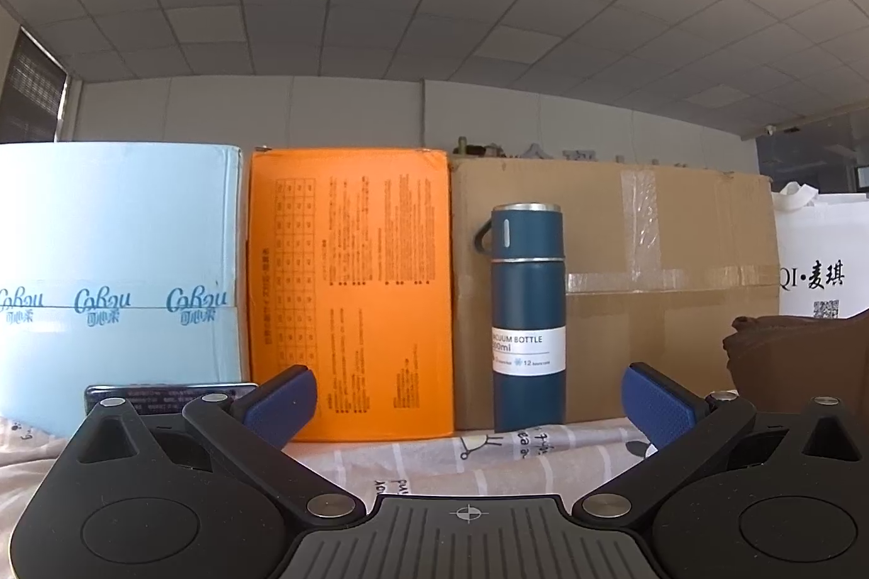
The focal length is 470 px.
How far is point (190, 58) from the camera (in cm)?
305.5
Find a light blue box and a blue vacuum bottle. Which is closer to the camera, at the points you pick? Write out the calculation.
Light blue box: pixel (98, 287), depth ≈ 30.2 cm
Blue vacuum bottle: pixel (527, 319), depth ≈ 37.7 cm
Comparison: 30.2 < 37.7
Answer: light blue box
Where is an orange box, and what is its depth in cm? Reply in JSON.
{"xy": [350, 293], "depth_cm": 41.9}
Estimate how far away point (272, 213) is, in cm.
41.3
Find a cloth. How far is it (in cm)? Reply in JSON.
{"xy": [444, 463], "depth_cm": 29.3}
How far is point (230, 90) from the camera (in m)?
3.446
